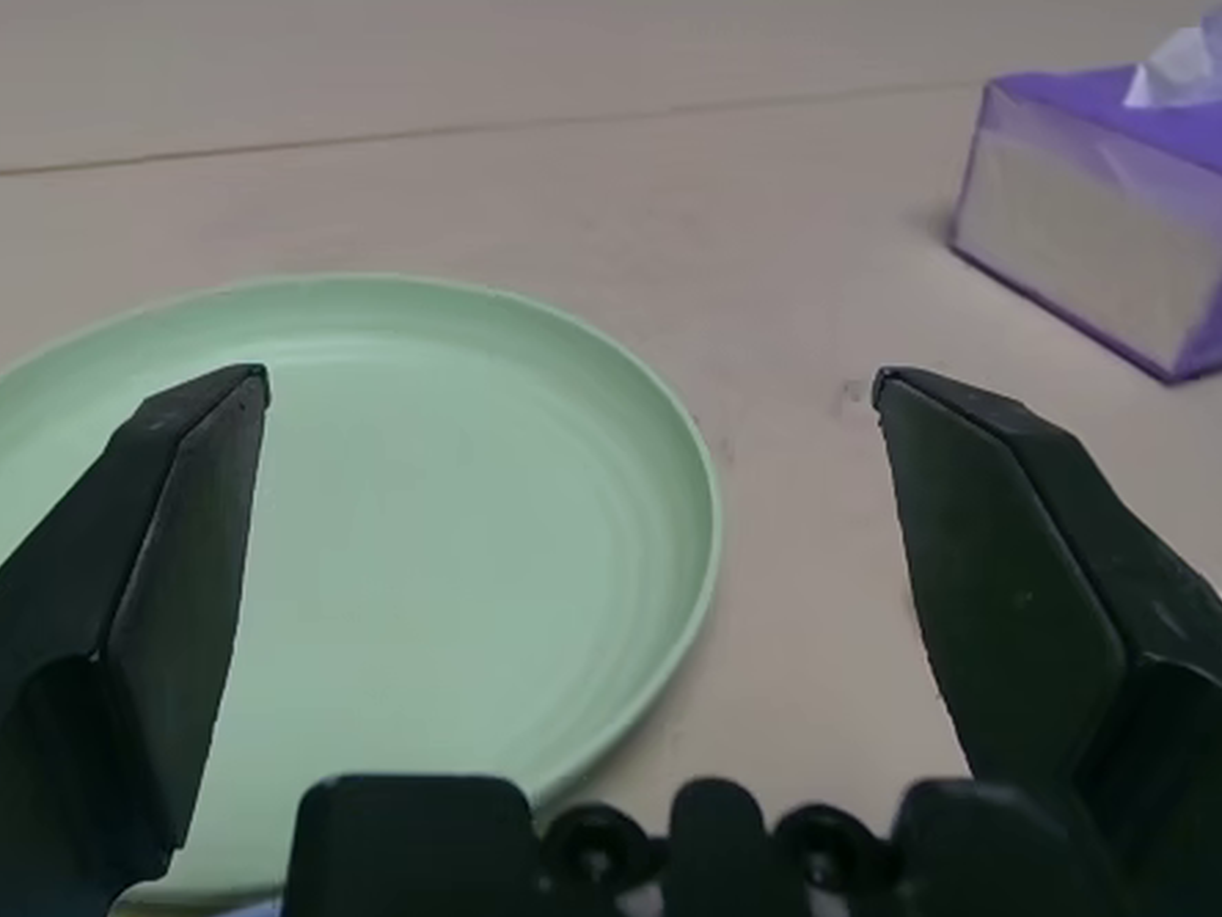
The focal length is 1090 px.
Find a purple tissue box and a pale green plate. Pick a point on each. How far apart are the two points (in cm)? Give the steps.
Purple tissue box: pixel (1201, 238), depth ~ 28.5 cm
Pale green plate: pixel (485, 530), depth ~ 25.1 cm
Gap in the image plane ~ 20.3 cm
Depth gap = 28.5 - 25.1 = 3.4 cm
Distance = sqrt(gap in the image plane**2 + depth gap**2) = sqrt(20.3**2 + 3.4**2) = 20.6 cm
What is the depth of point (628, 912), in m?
0.057
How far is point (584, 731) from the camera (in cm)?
19.6
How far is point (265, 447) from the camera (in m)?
0.282
